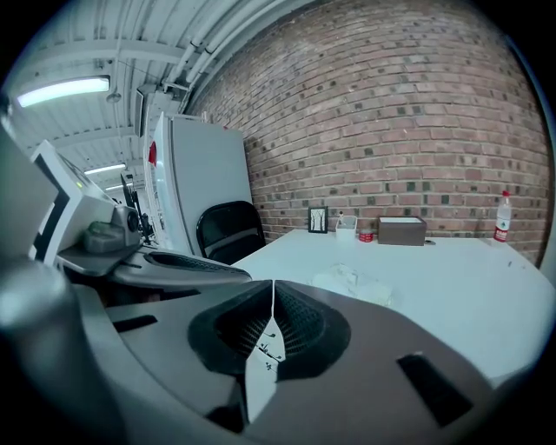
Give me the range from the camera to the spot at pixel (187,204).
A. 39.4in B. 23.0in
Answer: B
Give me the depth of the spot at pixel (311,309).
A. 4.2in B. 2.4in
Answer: B
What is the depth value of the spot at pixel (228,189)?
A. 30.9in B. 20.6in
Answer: A
